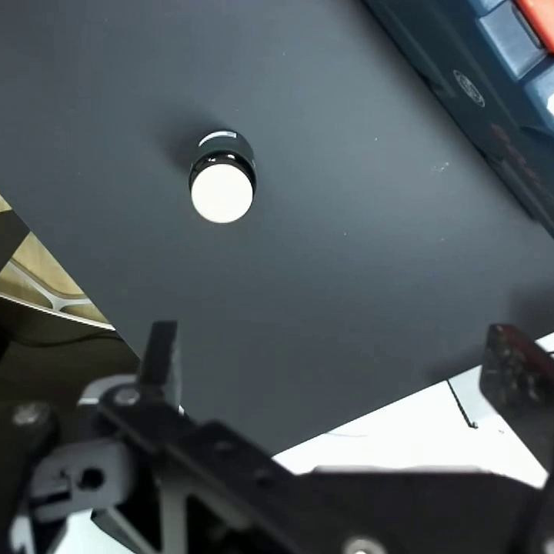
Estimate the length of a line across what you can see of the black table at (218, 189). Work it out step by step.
Actual size ~ 43.5 cm
Edges: (93, 300), (387, 41)
Size in pixels = sqrt((387 - 93)**2 + (300 - 41)**2) = 392 px
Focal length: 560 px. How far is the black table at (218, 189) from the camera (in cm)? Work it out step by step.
Depth = focal length * actual size / size in pixels = 560 * 43.5 / 392 = 62.1 cm
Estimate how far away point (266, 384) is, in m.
0.756
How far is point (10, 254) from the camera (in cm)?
118.4
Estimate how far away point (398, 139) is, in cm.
59.7
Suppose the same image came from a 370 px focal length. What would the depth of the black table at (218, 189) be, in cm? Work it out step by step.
Depth = focal length * actual size / size in pixels = 370 * 43.5 / 392 = 41.1 cm
